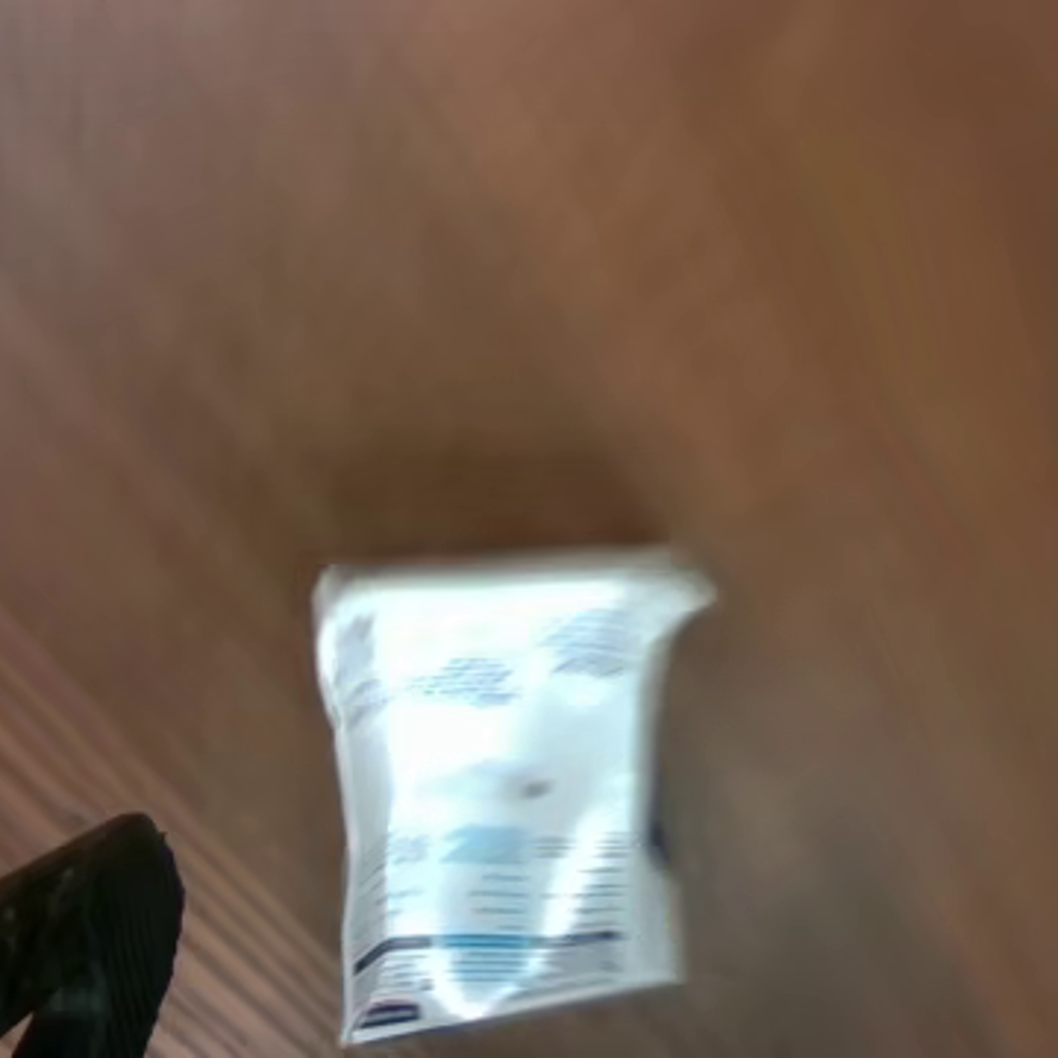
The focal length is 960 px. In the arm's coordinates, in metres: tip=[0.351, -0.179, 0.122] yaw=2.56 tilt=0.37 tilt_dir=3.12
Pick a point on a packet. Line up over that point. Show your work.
Packet: pixel (489, 662)
Where the gripper would land: (483, 529)
Error right in the picture ≈ -0.003 m
Error up in the picture ≈ -0.022 m
Picture right, in the arm's axes = (cos(yaw), sin(yaw)) = (cos(2.56), sin(2.56)) = (-0.836, 0.549)
Picture up, in the arm's axes = (-sin(yaw), cos(yaw)) = (-0.549, -0.836)
Move = error right * picture right + error up * picture up = -0.003 * (-0.836, 0.549) + (-0.022) * (-0.549, -0.836) = (0.015, 0.017) m
New position = tip + move = (0.351, -0.179) + (0.015, 0.017) = (0.366, -0.162) m
Length of the move = sqrt(0.015^2 + 0.017^2) = 0.023 m
Lined up before the move (within 0.02 m)? 0.023 >= 0.02, so no
